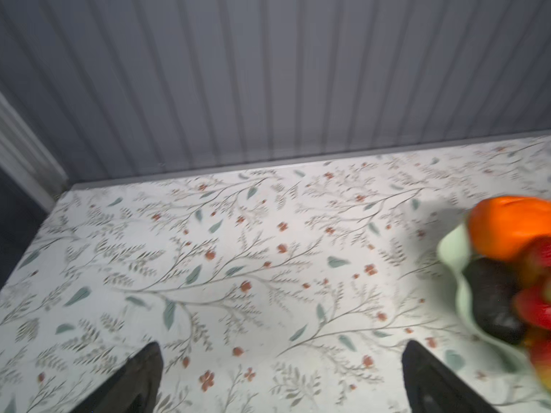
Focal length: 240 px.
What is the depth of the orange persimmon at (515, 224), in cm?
24.8
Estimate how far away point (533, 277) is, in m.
0.238
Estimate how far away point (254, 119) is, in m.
0.463
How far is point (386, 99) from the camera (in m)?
0.472
